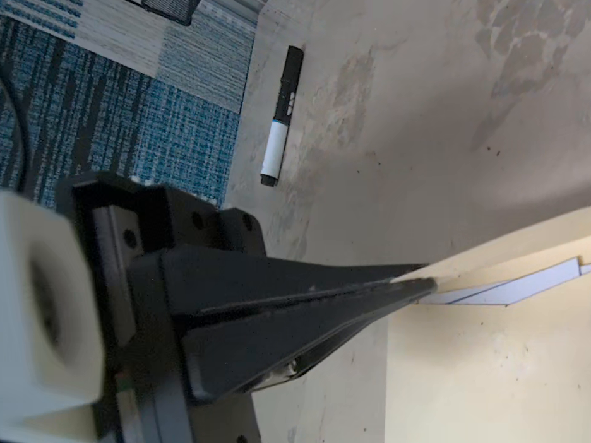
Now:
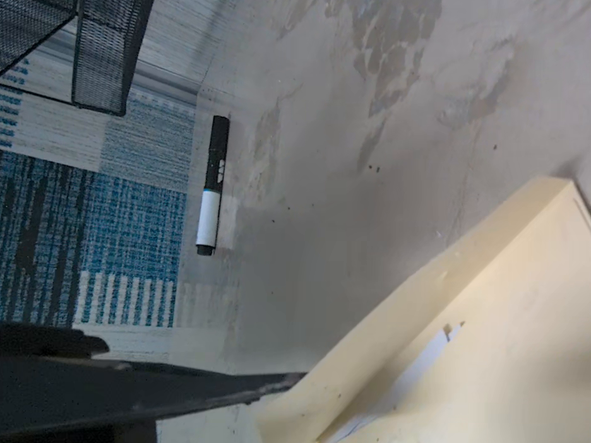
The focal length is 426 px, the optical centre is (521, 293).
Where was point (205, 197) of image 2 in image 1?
[274, 128]
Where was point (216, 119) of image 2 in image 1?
[292, 50]
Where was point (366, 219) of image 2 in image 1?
[479, 199]
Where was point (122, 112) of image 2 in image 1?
[187, 21]
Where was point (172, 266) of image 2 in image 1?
[216, 184]
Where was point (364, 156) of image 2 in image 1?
[482, 135]
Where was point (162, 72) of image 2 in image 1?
out of view
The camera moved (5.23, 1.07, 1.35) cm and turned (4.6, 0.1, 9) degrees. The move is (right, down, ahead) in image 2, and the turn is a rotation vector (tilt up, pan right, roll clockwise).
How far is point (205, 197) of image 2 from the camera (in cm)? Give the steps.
In image 1: (274, 128)
Lens distortion: small, but non-square pixels can throw off triangulation
Depth ≈ 46.4 cm
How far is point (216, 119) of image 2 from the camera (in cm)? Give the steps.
In image 1: (292, 50)
Lens distortion: small, but non-square pixels can throw off triangulation
Depth ≈ 47.8 cm
